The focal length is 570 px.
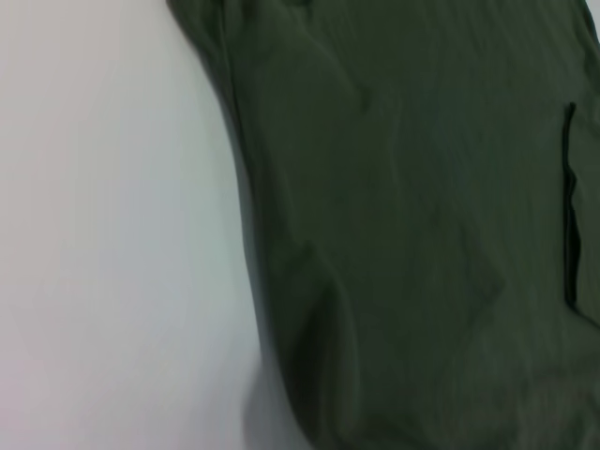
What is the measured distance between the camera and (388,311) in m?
0.261

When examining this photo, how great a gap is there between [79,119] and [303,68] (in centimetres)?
10.3

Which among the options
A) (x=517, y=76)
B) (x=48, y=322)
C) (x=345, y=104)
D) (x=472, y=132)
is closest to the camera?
(x=48, y=322)

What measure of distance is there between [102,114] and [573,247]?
0.357 metres

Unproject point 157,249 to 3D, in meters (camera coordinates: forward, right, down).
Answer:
(0.197, -0.047, 0.007)

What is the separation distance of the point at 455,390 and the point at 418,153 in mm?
124

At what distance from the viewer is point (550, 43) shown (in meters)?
0.490

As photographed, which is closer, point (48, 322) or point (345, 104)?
point (48, 322)

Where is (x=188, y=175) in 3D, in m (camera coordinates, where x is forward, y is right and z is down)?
(0.213, -0.039, -0.020)

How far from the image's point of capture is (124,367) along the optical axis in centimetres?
18.1

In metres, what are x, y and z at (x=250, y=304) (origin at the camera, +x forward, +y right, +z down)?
(0.220, -0.017, 0.029)

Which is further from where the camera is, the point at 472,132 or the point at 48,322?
the point at 472,132

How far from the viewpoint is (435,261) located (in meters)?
0.296

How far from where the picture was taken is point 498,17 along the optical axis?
0.426 m

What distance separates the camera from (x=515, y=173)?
0.387m

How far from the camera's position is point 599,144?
1.663 feet

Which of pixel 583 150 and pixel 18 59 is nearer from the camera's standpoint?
pixel 18 59

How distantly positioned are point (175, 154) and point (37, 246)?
2.42 inches

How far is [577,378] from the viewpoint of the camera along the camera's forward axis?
0.378 meters

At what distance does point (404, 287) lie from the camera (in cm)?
27.3

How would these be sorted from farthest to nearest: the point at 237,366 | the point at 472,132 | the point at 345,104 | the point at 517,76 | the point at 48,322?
the point at 517,76, the point at 472,132, the point at 345,104, the point at 237,366, the point at 48,322

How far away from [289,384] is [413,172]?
0.136 m

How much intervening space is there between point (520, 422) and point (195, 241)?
22.3 centimetres
